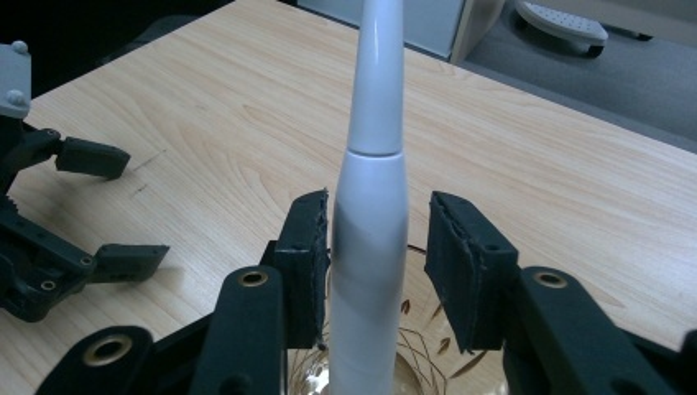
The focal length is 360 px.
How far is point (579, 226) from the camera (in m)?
0.260
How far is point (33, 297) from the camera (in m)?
0.155
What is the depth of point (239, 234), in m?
0.247
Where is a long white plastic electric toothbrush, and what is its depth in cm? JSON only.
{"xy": [370, 206], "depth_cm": 8.7}
